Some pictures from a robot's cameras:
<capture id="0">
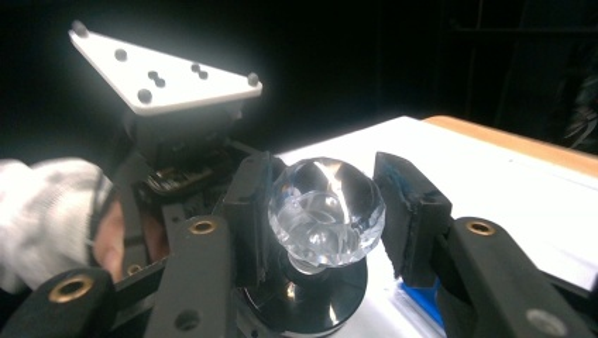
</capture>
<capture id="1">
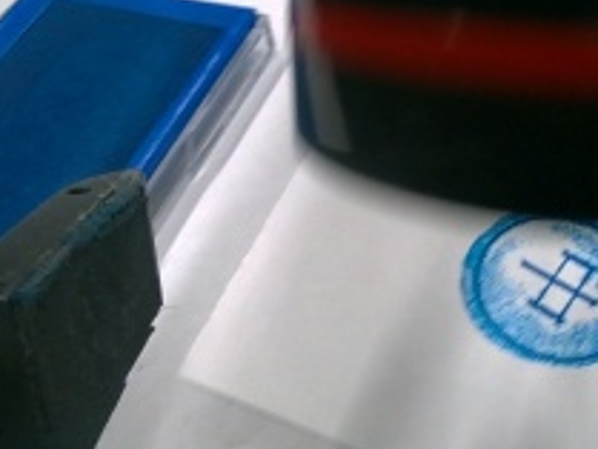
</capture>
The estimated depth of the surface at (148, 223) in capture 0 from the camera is 17 centimetres.
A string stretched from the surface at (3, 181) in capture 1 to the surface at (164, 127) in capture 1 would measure 5 centimetres.
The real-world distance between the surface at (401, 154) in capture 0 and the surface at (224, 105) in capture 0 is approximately 39 centimetres.
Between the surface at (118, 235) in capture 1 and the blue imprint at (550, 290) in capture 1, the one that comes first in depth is the surface at (118, 235) in capture 1.
